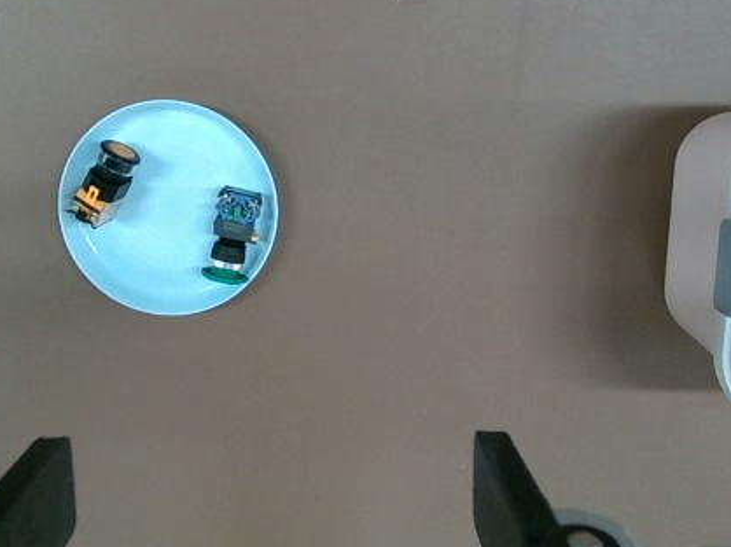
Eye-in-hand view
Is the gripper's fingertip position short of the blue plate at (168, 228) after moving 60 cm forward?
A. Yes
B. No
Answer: B
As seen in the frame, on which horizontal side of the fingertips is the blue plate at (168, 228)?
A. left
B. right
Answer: A
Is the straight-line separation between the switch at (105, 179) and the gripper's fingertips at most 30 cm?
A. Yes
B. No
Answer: B
